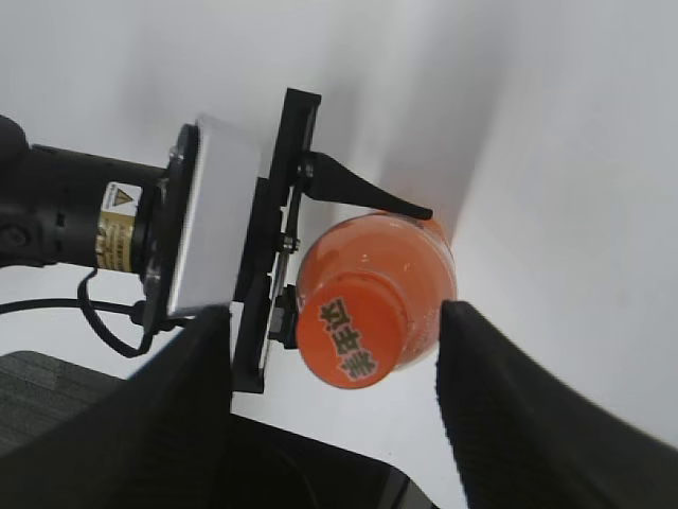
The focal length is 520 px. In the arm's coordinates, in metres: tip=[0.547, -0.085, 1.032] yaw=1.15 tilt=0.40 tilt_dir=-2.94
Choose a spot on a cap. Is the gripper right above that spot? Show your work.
Cap: pixel (350, 337)
Going straight down, the gripper lands at: (352, 321)
Gap right in the picture ≈ 0.000 m
Gap up in the picture ≈ -0.004 m
Picture right, in the arm's axes = (cos(yaw), sin(yaw)) = (cos(1.15), sin(1.15)) = (0.408, 0.913)
Picture up, in the arm's axes = (-sin(yaw), cos(yaw)) = (-0.913, 0.408)
Move = gap right × picture right + gap up × picture up = 0.000 × (0.408, 0.913) + (-0.004) × (-0.913, 0.408) = (0.004, -0.002) m
Goal = tip + move = (0.547, -0.085) + (0.004, -0.002) = (0.551, -0.087) m
Distance to move = √(0.004² + (-0.002)²) = 0.004 m
Lined up (within 0.02 m)? 0.004 < 0.02, so yes
